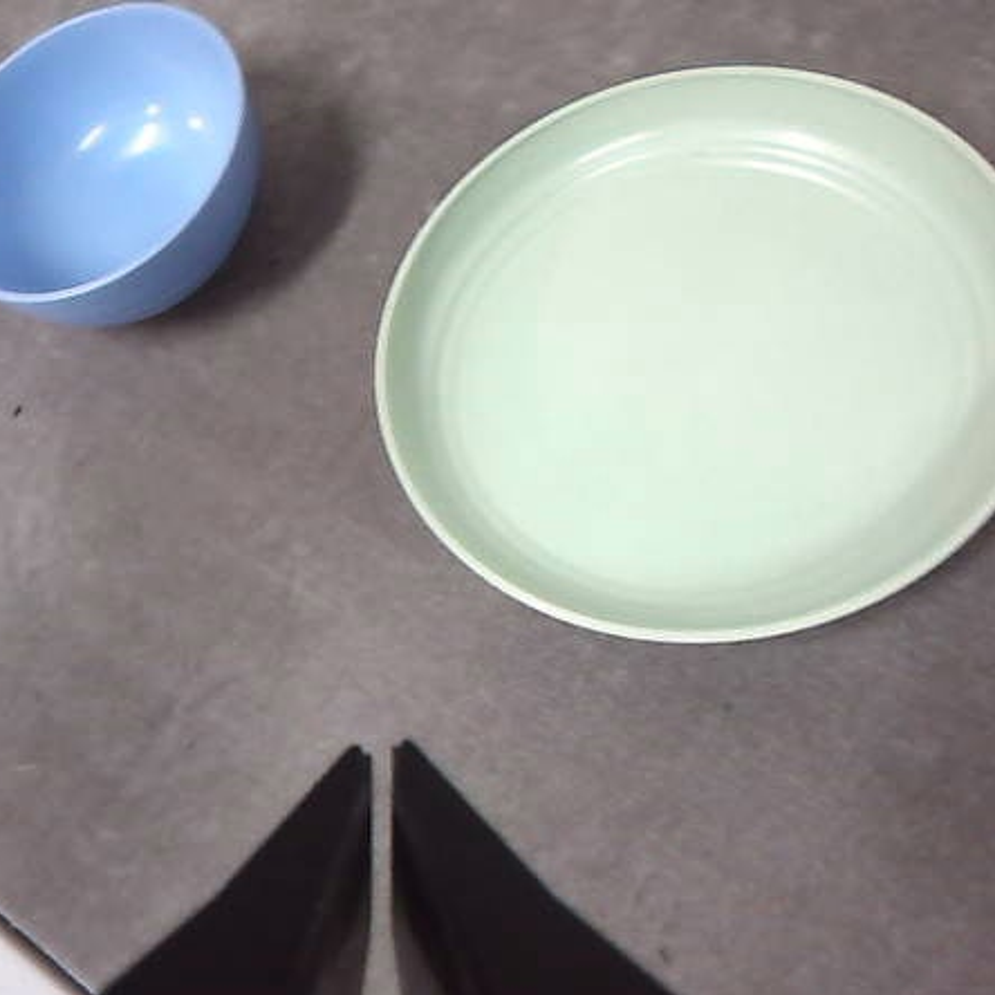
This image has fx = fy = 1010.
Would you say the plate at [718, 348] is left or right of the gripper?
Should be right.
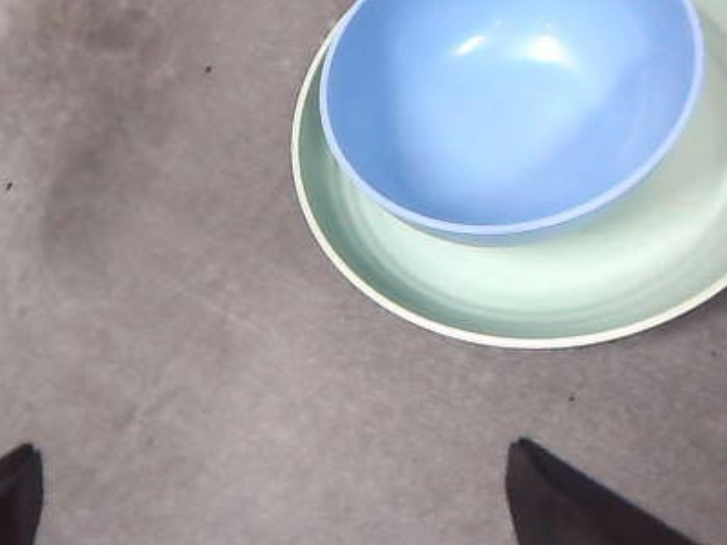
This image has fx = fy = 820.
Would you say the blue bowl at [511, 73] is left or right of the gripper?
Should be right.
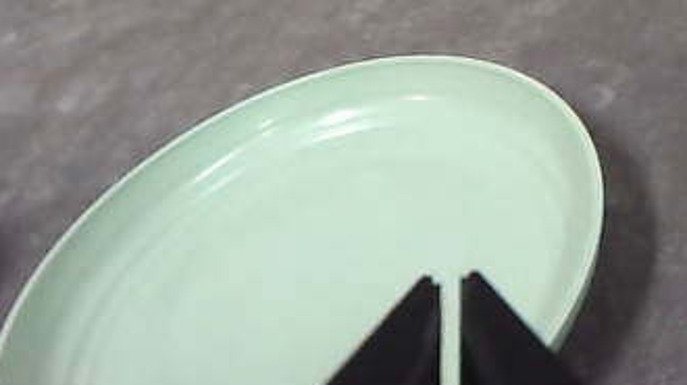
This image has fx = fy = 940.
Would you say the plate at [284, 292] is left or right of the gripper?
Should be left.
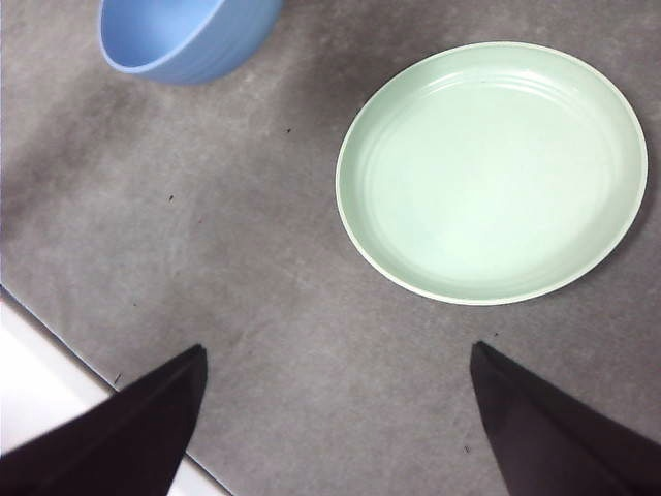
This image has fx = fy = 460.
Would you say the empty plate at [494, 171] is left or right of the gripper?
Should be right.
